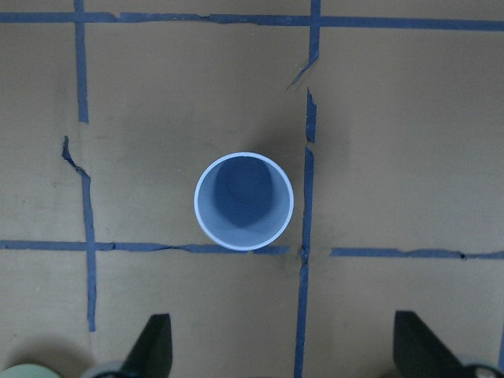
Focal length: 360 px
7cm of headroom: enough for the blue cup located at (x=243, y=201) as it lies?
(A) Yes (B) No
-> (B) No
